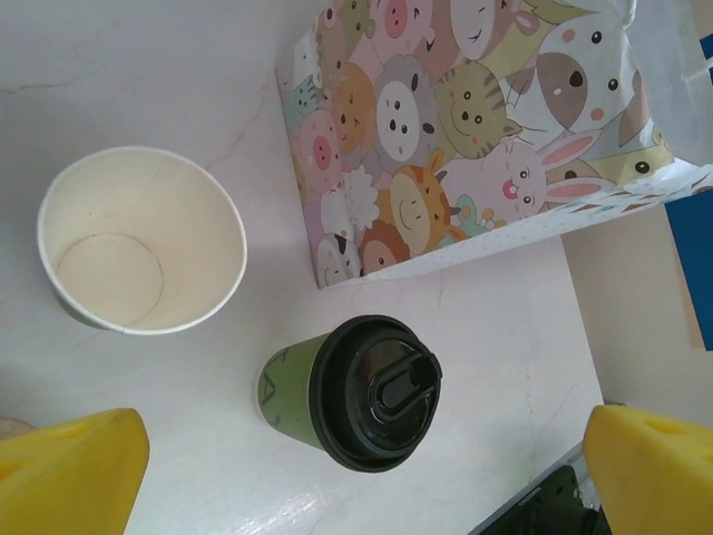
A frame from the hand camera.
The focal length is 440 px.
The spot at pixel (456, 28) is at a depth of 23 centimetres.
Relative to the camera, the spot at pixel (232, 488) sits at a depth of 30 centimetres.
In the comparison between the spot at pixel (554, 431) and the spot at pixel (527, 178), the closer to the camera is the spot at pixel (527, 178).
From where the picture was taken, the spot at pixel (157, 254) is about 29 centimetres away.
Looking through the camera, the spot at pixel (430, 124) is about 26 centimetres away.
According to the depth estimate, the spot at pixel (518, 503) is 48 centimetres from the camera.
